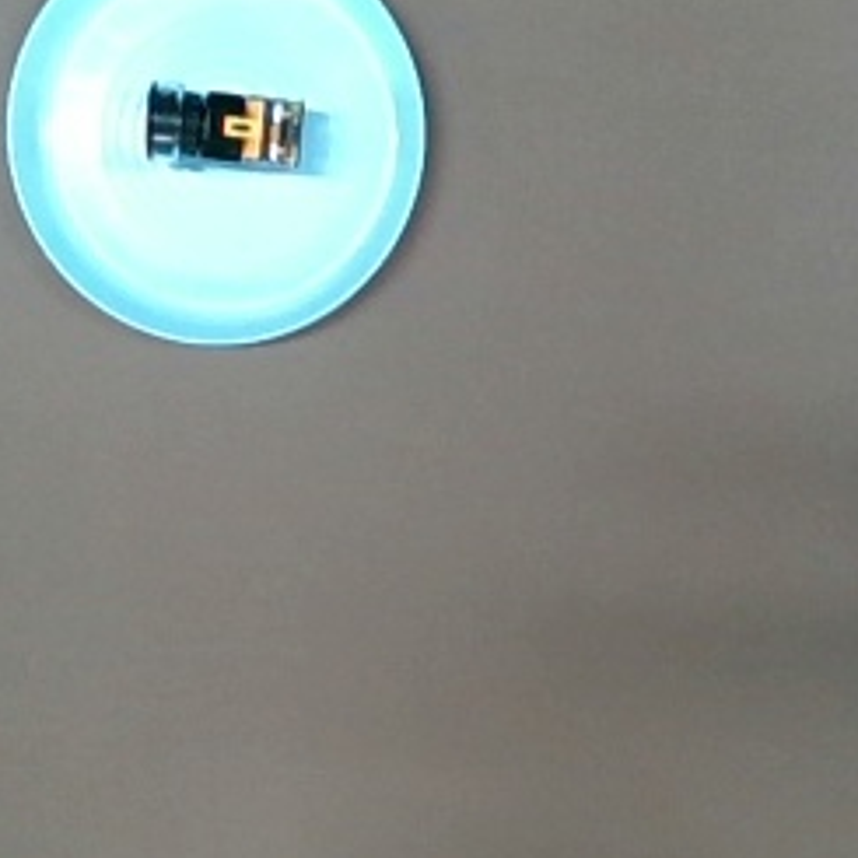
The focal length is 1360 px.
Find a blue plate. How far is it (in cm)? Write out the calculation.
Position in the image: (218, 253)
Edges: (8, 133), (421, 133)
Span in pixels = 421 − 8 = 413 px
Actual span ≈ 18.3 cm
Depth = focal length × actual span ÷ span in pixels = 1360 × 18.3 ÷ 413 = 60.3 cm
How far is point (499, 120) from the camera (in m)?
0.611
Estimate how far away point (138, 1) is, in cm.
59.8
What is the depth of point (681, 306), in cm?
62.2
